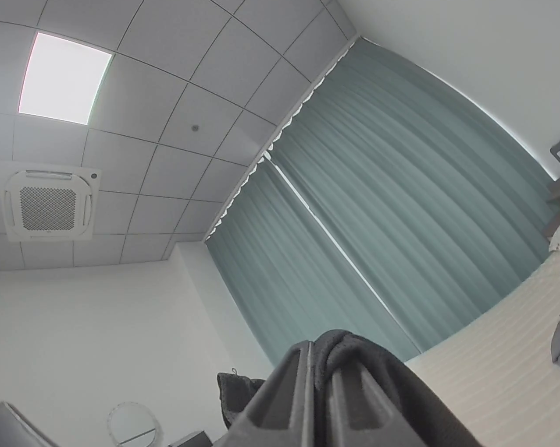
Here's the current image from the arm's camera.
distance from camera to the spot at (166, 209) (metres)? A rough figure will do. That's 2.5 metres.
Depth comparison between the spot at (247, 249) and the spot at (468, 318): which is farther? I'd go with the spot at (247, 249).
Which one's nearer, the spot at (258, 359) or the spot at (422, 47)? The spot at (422, 47).
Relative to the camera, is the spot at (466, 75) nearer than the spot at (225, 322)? Yes.
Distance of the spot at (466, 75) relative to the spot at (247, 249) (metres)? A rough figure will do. About 2.7 metres apart.
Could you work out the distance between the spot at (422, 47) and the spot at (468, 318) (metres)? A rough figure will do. They're about 2.1 metres apart.
